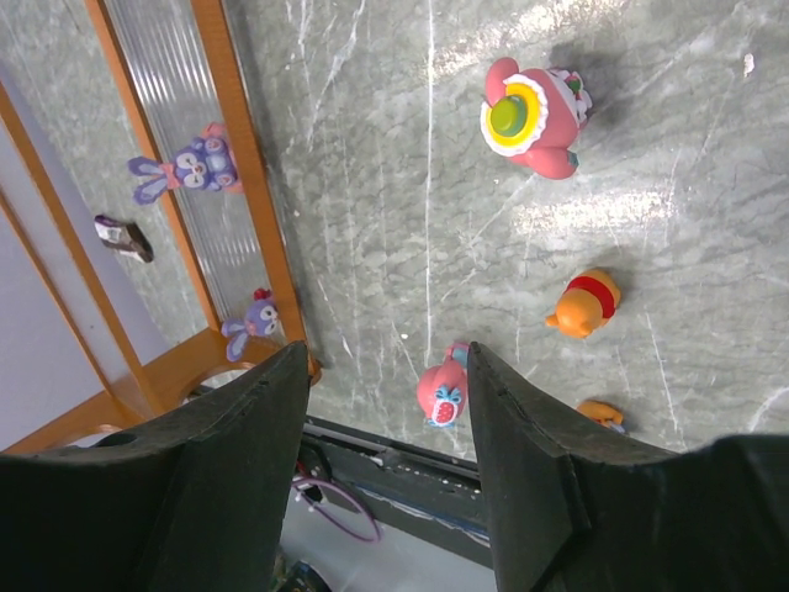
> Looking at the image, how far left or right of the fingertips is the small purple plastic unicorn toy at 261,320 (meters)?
Left by 0.131 meters.
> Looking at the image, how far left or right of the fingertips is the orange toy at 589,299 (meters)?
Right by 0.102 meters.
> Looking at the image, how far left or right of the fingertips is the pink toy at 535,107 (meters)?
Right by 0.059 meters.
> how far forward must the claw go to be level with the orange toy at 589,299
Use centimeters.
7.9 centimeters.
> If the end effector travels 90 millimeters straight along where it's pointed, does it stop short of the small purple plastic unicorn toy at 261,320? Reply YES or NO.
YES.
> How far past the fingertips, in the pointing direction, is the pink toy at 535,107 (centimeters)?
10.7 centimeters.
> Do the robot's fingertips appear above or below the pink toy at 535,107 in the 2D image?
Below.
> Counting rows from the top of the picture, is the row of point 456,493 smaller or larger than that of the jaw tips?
Larger.
